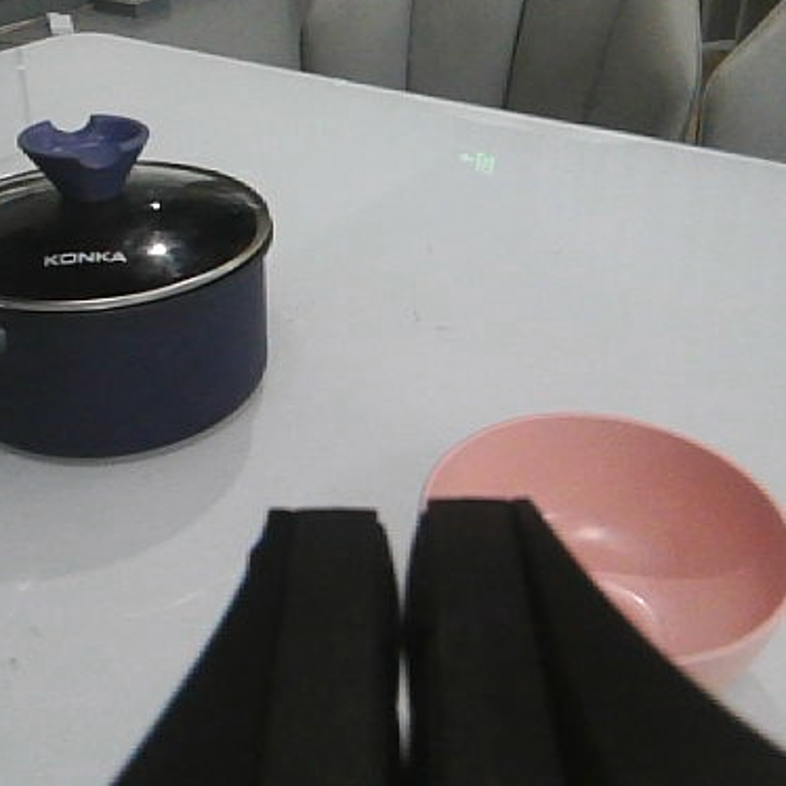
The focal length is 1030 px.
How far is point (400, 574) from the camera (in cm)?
43.2
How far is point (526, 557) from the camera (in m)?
0.102
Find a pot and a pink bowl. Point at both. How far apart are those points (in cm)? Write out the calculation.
Pot: pixel (110, 343), depth ≈ 46.2 cm
Pink bowl: pixel (635, 543), depth ≈ 42.9 cm
Gap in the image plane ≈ 24.0 cm
Depth gap = 46.2 - 42.9 = 3.3 cm
Straight-line distance = sqrt(gap in the image plane^2 + depth gap^2) = sqrt(24.0^2 + 3.3^2) = 24.2 cm
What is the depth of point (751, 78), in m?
1.062
